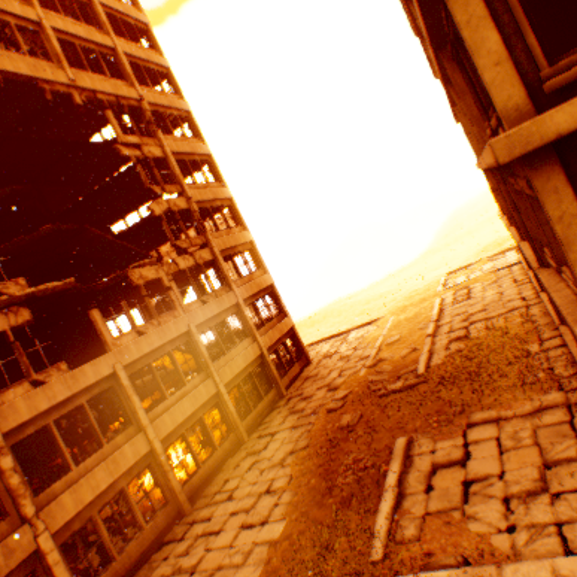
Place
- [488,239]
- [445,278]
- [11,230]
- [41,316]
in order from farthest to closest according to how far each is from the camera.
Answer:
1. [488,239]
2. [445,278]
3. [11,230]
4. [41,316]

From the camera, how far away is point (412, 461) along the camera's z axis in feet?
43.6

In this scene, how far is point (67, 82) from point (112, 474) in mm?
16409

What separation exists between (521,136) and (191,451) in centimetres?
1597

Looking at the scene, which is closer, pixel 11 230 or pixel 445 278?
pixel 11 230

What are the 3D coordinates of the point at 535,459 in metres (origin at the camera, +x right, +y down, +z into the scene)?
(5.38, 3.77, 11.05)

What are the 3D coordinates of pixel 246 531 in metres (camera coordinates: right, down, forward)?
(-1.28, 7.04, 13.85)

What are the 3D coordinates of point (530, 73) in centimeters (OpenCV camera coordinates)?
(337, -304, 702)

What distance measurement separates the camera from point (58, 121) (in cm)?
2941

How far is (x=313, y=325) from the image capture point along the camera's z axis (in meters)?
52.5

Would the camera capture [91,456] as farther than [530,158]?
Yes

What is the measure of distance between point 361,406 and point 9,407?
39.6 ft

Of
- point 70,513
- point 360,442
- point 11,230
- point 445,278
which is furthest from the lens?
point 445,278

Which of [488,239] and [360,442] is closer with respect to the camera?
[360,442]

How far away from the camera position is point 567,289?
9.55 meters

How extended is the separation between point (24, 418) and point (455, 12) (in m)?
13.7

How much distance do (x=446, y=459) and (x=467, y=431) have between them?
1520 mm

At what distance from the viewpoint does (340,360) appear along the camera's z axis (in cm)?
2808

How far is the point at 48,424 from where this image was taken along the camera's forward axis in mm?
13640

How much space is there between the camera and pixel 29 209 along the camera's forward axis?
24.1 m

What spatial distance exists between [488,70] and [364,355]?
20.4m

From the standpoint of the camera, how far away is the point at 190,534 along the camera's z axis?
15.2m

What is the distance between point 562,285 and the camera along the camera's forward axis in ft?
32.6
